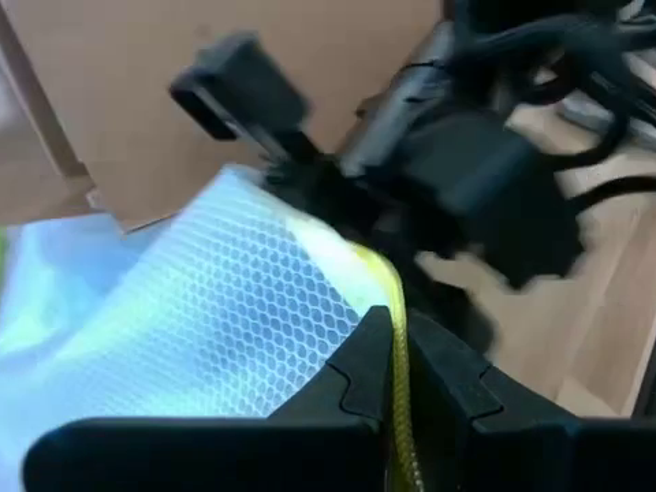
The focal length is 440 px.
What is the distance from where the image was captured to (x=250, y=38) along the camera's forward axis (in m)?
0.152

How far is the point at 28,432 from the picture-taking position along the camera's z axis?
0.229 m

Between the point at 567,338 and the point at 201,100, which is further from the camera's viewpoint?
the point at 567,338

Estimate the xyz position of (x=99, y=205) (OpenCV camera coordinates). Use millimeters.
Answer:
(-162, -28, 320)

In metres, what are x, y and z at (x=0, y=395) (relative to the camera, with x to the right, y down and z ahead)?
(-0.175, 0.080, 0.243)

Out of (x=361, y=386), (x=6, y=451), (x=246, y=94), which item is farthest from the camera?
(x=6, y=451)

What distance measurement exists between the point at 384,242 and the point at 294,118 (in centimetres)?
6.7

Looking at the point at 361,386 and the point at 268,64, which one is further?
the point at 268,64

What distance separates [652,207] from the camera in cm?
46.2

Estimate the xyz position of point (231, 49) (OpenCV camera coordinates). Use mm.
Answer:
(-32, -65, 149)

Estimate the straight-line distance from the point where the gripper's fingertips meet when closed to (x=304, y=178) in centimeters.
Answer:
8.6

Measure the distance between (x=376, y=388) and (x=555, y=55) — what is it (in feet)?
0.538

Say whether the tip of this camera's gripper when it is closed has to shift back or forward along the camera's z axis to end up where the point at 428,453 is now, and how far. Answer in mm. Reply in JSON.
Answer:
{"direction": "back", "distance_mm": 34}

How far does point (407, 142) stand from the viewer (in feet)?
0.581

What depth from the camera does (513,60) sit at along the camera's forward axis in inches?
6.96

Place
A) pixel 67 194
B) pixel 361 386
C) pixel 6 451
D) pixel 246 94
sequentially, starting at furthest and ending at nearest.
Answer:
pixel 67 194, pixel 6 451, pixel 246 94, pixel 361 386

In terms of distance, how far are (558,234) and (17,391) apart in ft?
0.904

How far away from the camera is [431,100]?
0.191m

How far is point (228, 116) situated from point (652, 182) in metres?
0.512

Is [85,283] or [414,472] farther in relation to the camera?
[85,283]

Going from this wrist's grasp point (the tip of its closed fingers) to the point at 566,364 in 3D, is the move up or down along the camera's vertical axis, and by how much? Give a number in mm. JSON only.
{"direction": "down", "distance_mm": 72}

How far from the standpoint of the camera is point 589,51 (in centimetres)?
15.9

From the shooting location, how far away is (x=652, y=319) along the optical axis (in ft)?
1.229

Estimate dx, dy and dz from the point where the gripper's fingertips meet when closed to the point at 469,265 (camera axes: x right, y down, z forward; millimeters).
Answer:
(103, -3, 256)

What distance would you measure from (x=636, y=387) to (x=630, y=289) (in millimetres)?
99

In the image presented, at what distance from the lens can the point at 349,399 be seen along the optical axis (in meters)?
0.061

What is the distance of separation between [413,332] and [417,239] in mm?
113
